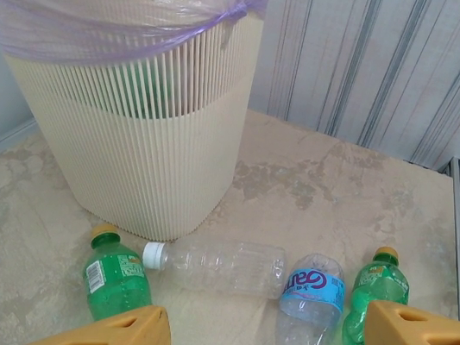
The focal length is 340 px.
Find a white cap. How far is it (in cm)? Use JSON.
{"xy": [153, 250], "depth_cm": 38.3}
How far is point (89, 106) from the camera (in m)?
0.298
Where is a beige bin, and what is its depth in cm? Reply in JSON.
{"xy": [142, 134], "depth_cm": 31.2}
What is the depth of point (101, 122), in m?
0.307
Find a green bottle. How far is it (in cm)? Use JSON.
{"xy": [116, 282], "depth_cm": 33.5}
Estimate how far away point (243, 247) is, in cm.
38.3
